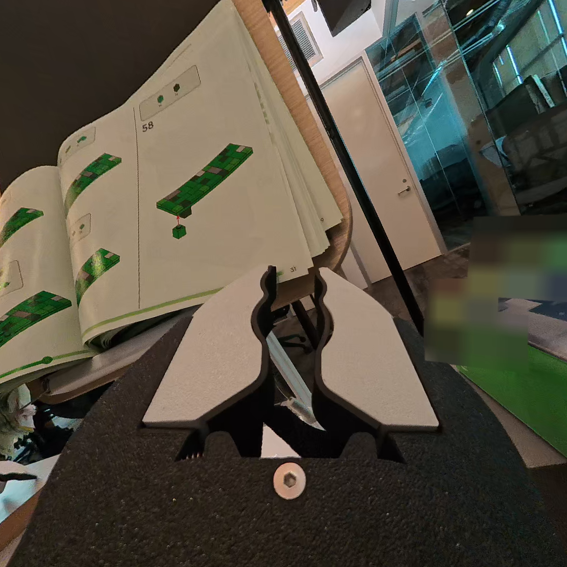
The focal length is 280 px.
> what's the real distance the spot at pixel column 177, row 1 to the spot at pixel column 473, row 68
about 5330 mm
> the depth at the spot at pixel column 521, row 131?
about 2443 mm
> For my depth test, please say which of the spot at pixel column 390, row 118 and the spot at pixel column 473, row 68 is the farther object.
the spot at pixel column 473, row 68
> The spot at pixel column 255, row 562 — depth?
about 40 mm
> Depth reading at the spot at pixel column 247, row 201?
about 161 mm
